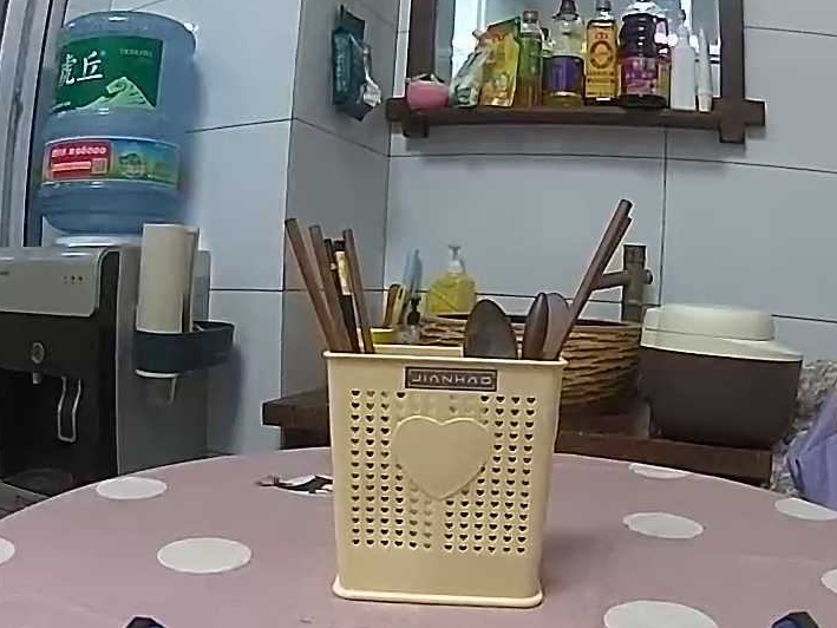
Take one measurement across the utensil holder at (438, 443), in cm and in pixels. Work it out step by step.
True size ~ 12.9 cm
Opposite edges: (333, 469), (549, 482)
Apparent size = sqrt((549 - 333)**2 + (482 - 469)**2) = 216 px
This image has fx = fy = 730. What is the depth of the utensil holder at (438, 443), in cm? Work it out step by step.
Distance = focal length * true size / apparent size = 730 * 12.9 / 216 = 43.6 cm
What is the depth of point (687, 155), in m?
1.330
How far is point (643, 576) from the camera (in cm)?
49.7
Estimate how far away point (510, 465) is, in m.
0.427
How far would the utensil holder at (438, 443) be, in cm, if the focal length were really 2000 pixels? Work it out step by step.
Distance = focal length * true size / apparent size = 2000 * 12.9 / 216 = 119.4 cm
